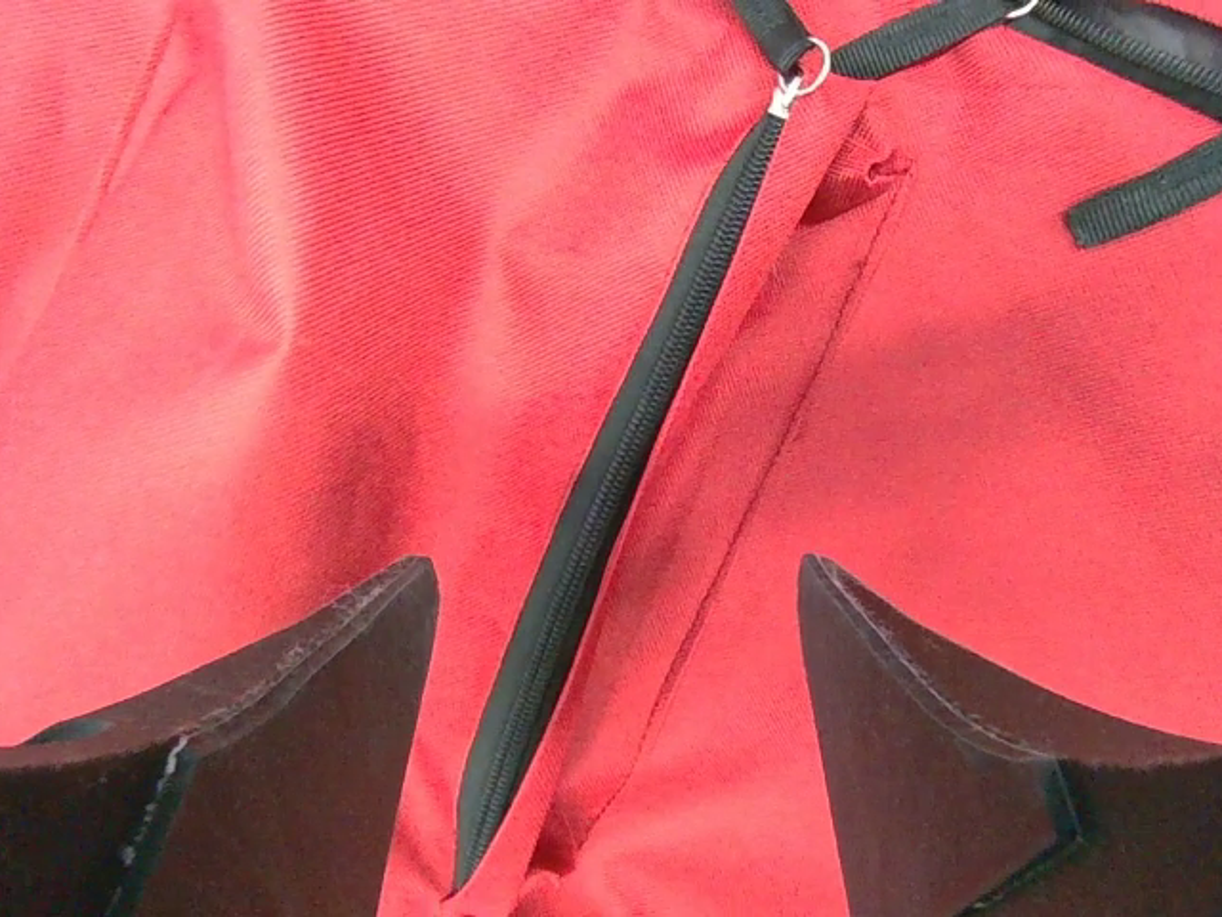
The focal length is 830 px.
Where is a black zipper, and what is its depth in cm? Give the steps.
Location: (554, 616)
Endpoints: (455, 866), (751, 130)
Size in pixels = √((751 - 455)² + (866 - 130)²) = 793 px
Actual size ≈ 19.4 cm
Distance from the camera = focal length × actual size / size in pixels = 830 × 19.4 / 793 = 20.3 cm
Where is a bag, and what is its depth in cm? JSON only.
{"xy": [610, 304], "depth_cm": 19.7}
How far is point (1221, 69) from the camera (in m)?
0.18
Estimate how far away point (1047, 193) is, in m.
0.19
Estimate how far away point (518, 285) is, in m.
0.20
